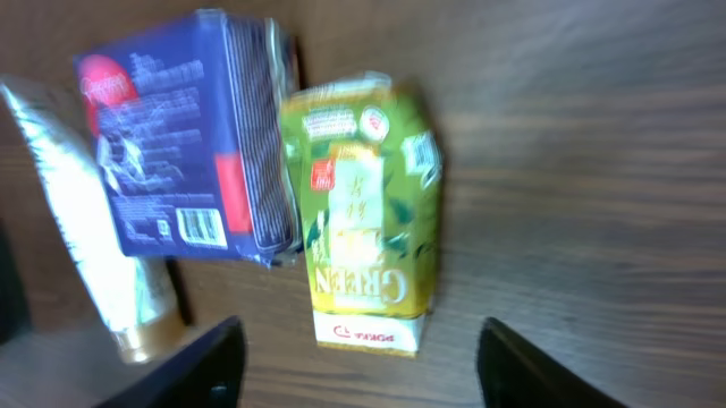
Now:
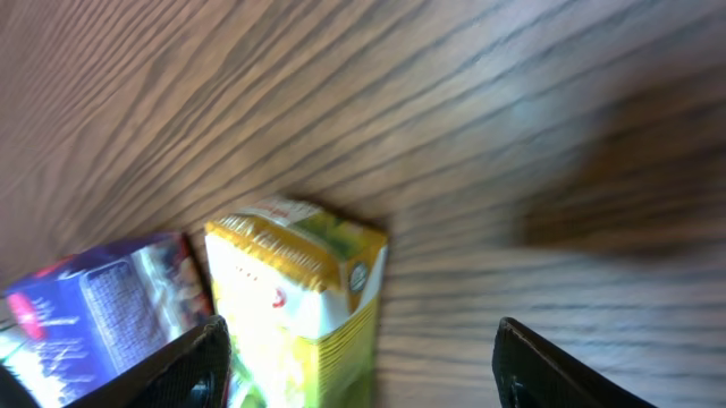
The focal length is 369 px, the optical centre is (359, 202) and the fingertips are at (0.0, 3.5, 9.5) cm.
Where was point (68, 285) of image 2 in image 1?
[207, 23]
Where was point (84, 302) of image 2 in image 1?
[221, 46]
